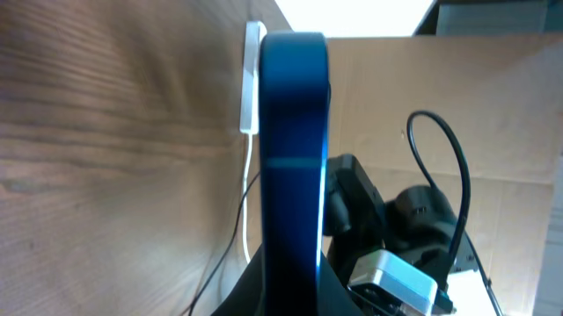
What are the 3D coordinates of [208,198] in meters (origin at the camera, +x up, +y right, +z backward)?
(-0.063, -0.117, -0.450)

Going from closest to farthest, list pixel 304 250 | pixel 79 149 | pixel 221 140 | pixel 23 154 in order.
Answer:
pixel 304 250 < pixel 23 154 < pixel 79 149 < pixel 221 140

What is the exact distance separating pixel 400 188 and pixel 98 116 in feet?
2.887

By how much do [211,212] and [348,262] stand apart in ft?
0.895

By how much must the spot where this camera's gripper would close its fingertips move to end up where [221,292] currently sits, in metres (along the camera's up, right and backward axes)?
(-0.220, -0.117, -0.442)

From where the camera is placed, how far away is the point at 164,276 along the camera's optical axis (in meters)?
0.353

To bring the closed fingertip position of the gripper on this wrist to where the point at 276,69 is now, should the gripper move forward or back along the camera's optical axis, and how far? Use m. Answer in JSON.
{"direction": "back", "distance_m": 0.046}

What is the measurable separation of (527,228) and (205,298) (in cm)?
92.7

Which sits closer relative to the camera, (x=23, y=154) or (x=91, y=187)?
(x=23, y=154)

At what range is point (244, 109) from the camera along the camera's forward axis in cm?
54.0

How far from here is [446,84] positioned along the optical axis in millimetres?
853

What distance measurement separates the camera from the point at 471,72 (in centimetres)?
83.2

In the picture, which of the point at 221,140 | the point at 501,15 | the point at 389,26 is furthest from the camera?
the point at 501,15

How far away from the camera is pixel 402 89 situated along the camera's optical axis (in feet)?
2.914

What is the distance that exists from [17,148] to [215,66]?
0.290m

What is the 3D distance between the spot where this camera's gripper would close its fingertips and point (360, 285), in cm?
11.8

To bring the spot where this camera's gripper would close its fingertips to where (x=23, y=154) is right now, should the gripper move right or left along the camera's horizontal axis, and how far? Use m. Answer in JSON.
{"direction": "left", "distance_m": 0.169}

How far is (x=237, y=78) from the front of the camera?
1.677ft

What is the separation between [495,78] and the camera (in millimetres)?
817

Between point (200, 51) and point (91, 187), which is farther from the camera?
point (200, 51)

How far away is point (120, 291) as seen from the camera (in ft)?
0.921

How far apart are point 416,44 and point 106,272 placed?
945mm

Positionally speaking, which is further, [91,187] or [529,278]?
[529,278]

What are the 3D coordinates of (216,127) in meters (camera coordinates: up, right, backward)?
(0.049, -0.106, -0.453)

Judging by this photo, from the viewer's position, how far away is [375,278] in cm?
17.3

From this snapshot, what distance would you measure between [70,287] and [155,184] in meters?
0.121

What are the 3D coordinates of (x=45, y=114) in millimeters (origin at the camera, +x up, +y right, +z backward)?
(31, -165, -195)
